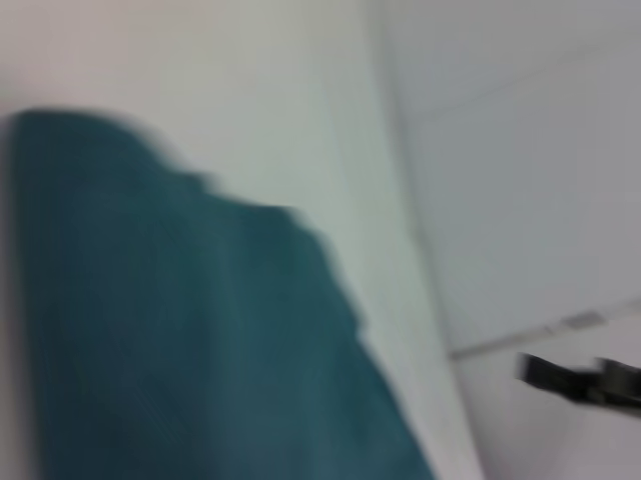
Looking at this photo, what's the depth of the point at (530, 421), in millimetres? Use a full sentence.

The depth of the point at (530, 421) is 791 millimetres.

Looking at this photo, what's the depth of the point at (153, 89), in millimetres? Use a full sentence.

The depth of the point at (153, 89) is 328 millimetres.

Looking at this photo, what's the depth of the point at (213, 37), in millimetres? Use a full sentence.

The depth of the point at (213, 37) is 412 millimetres.

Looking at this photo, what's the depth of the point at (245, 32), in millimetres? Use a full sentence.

The depth of the point at (245, 32) is 464 millimetres.

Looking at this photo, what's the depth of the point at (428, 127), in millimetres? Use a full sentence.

The depth of the point at (428, 127) is 956 millimetres.

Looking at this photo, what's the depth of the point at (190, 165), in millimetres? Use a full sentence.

The depth of the point at (190, 165) is 339 millimetres.

